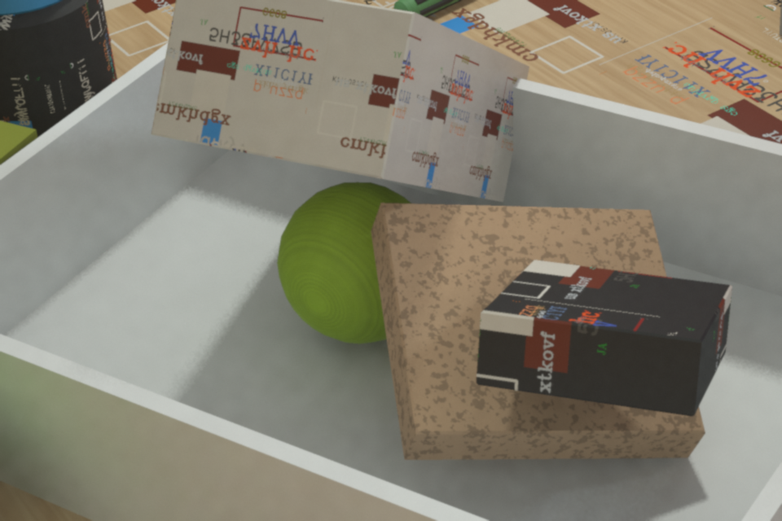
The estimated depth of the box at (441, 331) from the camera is 73.5 centimetres.
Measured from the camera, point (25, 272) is 85.2 centimetres away.
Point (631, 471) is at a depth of 74.7 centimetres.
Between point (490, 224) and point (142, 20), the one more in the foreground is point (490, 224).
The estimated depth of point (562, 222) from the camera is 77.9 centimetres.
